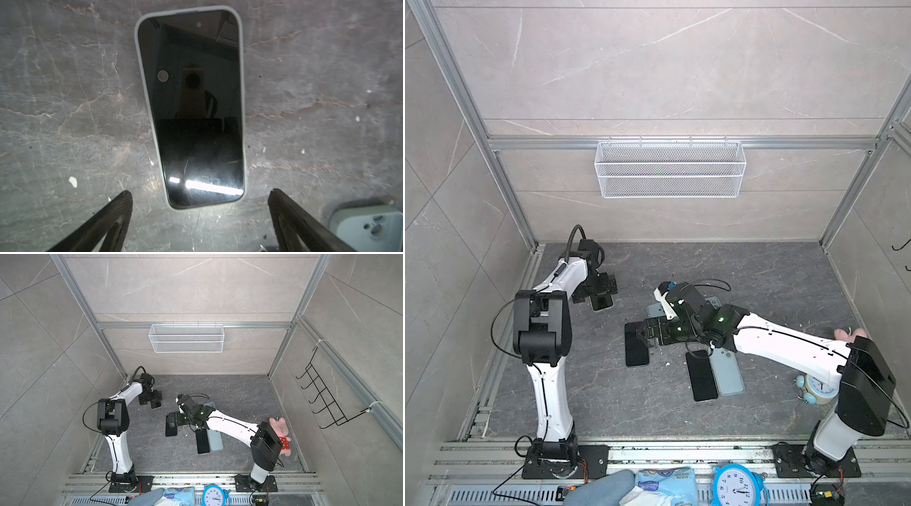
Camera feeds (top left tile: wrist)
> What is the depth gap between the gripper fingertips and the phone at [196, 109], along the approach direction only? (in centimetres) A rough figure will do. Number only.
4
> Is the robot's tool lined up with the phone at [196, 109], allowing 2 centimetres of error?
nope
